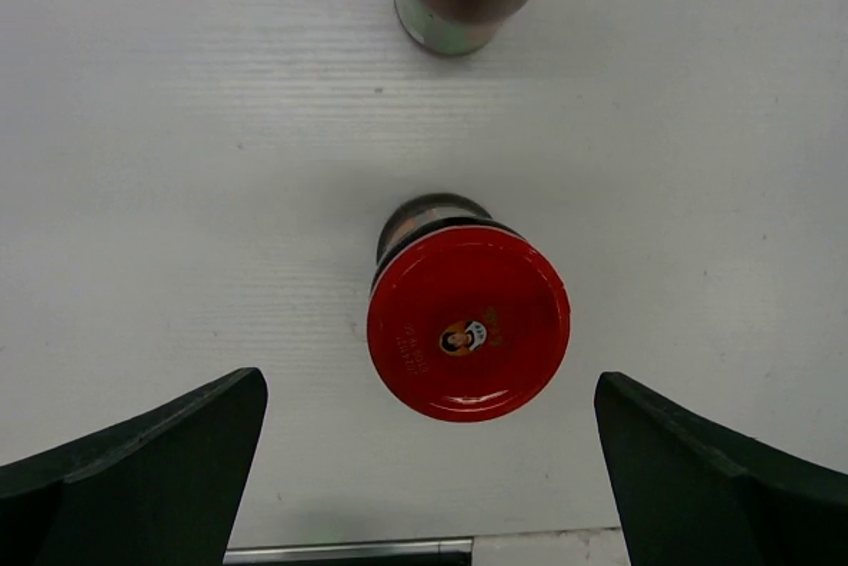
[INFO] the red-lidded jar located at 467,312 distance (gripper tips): 32 millimeters
